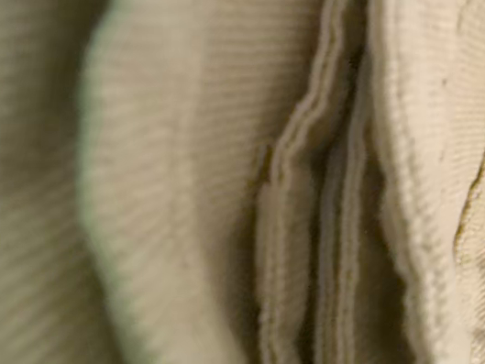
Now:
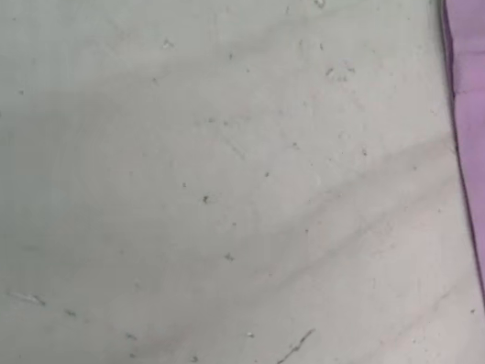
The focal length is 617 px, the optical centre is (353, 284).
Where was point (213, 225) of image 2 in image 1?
out of view
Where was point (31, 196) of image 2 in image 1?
out of view
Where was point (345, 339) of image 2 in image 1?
out of view
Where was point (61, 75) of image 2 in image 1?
out of view
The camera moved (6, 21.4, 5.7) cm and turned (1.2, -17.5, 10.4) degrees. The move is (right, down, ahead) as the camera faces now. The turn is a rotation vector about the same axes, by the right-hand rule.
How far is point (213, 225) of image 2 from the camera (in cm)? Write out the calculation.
In image 1: out of view, so can't triangulate
Depth ≈ 15.0 cm
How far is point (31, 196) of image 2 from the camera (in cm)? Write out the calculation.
In image 1: out of view, so can't triangulate
Depth ≈ 12.4 cm
